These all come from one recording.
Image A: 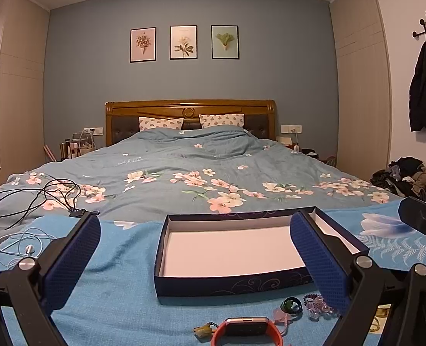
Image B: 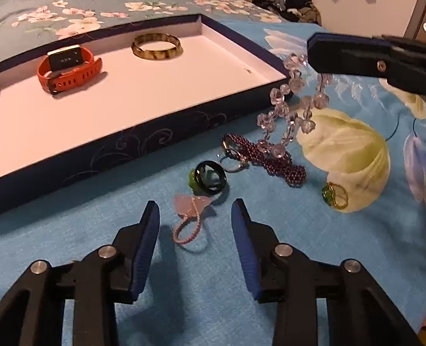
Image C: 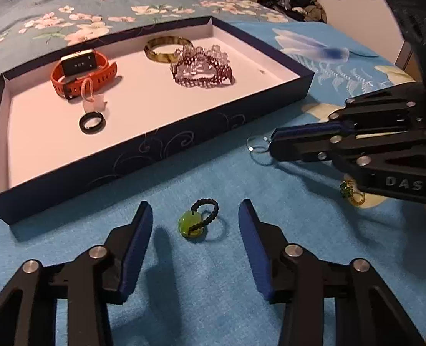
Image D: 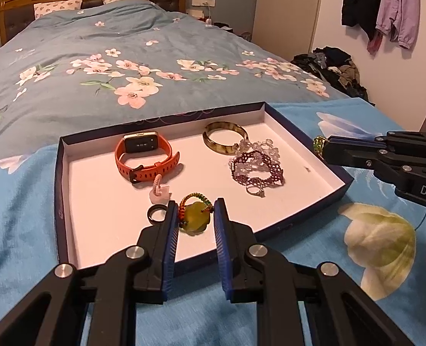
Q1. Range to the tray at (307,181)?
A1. 0.3 meters.

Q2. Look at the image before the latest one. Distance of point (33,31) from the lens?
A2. 0.4 meters.

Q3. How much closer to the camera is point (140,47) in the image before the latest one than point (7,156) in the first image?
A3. 1.5 meters.

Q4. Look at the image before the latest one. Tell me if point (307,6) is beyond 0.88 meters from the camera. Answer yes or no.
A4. Yes.

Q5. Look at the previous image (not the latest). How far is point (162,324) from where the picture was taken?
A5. 0.1 meters.

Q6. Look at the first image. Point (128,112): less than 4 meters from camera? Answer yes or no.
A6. Yes.

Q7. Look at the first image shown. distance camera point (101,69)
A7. 2.2 meters.

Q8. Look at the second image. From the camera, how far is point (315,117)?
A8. 0.2 meters.

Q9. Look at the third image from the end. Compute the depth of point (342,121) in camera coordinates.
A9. 0.2 meters.

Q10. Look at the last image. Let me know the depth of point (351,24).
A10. 1.2 meters.

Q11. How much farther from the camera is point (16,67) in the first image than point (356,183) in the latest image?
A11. 1.4 meters.

